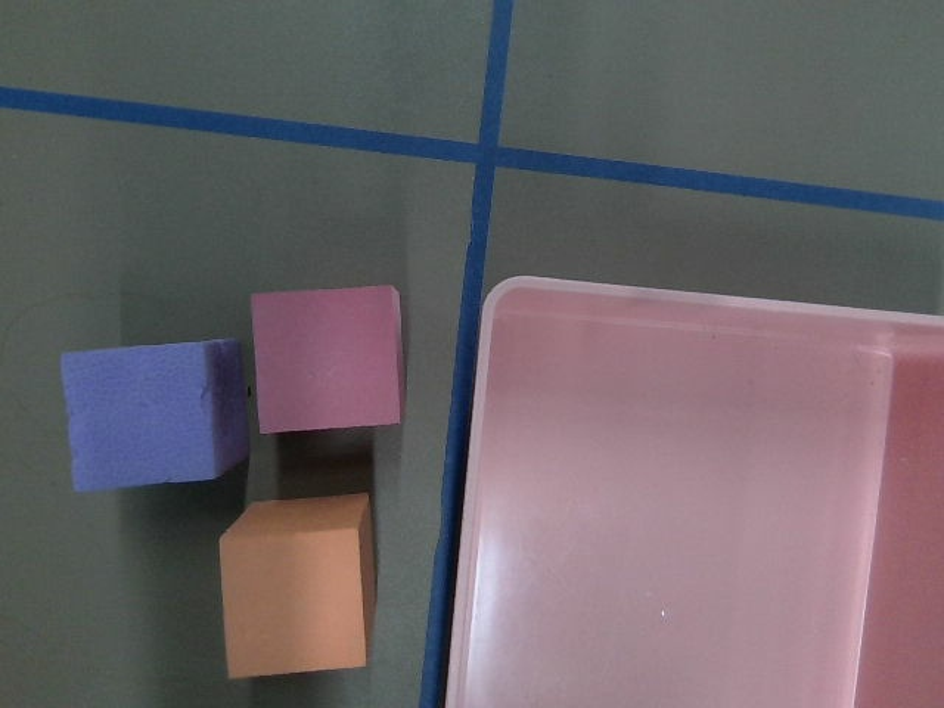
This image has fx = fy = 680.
From the camera's view, the purple cube at (155, 412) is on which side of the orange cube at (297, 556): right or left?
left

If the orange cube at (297, 556) is dragged toward the purple cube at (155, 412), which side of the orange cube at (297, 556) leads, right or left?
left

To reach the pink cube at (329, 353) from the image centre, should the gripper move towards or away from the image's right edge?
away from

Say the pink tray at (702, 524) is blown rightward. Does it drift toward the middle or the edge of the image?
the edge

